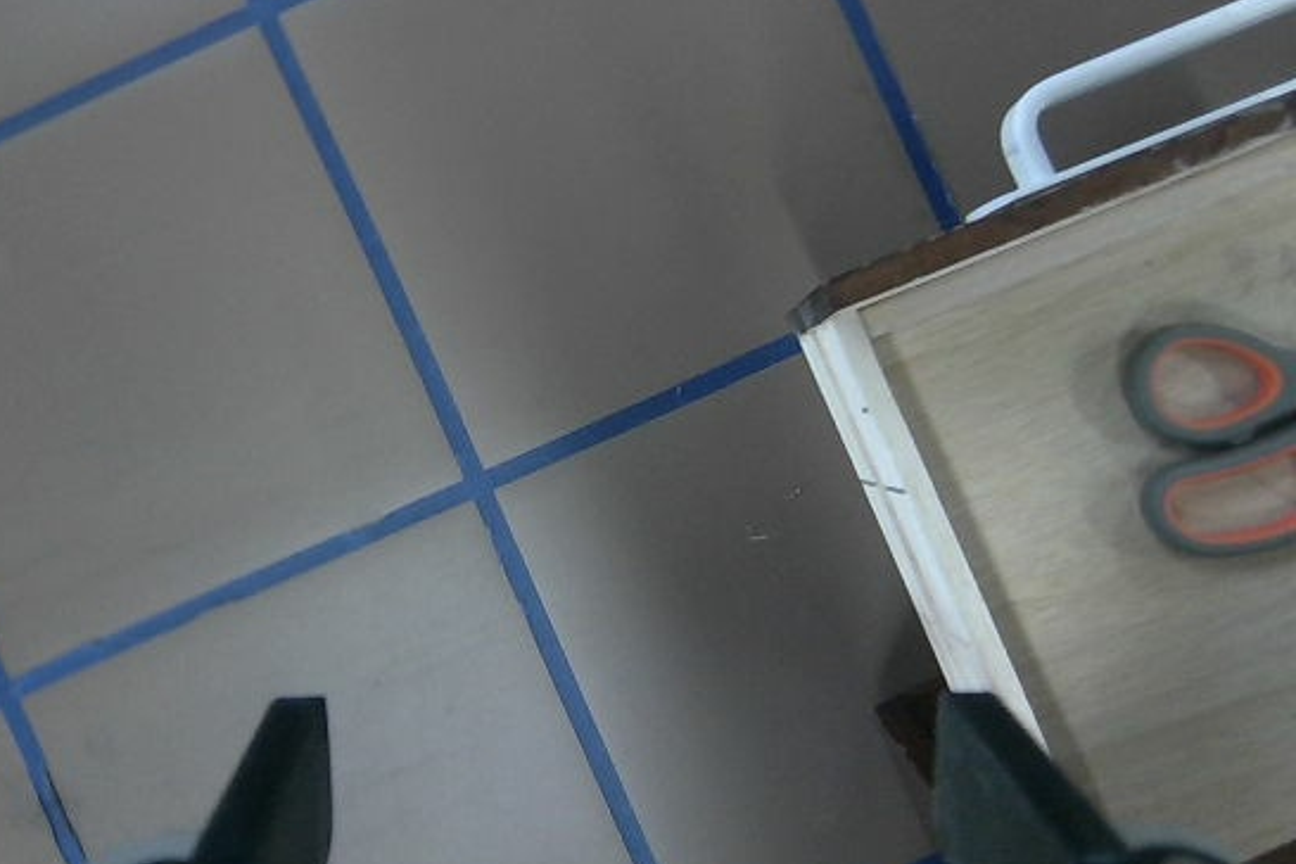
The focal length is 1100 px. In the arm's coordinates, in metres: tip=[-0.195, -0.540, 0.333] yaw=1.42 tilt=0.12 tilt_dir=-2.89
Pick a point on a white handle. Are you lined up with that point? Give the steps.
White handle: at (1028, 164)
Going straight down, the gripper lands at: (608, 465)
Offset right in the picture ~ 0.133 m
Offset up in the picture ~ 0.111 m
Picture right, in the arm's axes = (cos(yaw), sin(yaw)) = (cos(1.42), sin(1.42)) = (0.150, 0.989)
Picture up, in the arm's axes = (-sin(yaw), cos(yaw)) = (-0.989, 0.150)
Move = offset right * picture right + offset up * picture up = 0.133 * (0.150, 0.989) + 0.111 * (-0.989, 0.150) = (-0.090, 0.148) m
Target = tip + move = (-0.195, -0.540) + (-0.090, 0.148) = (-0.285, -0.392) m
Length of the move = sqrt((-0.090)**2 + 0.148**2) = 0.173 m
Lined up (within 0.02 m)? 0.173 >= 0.02, so no
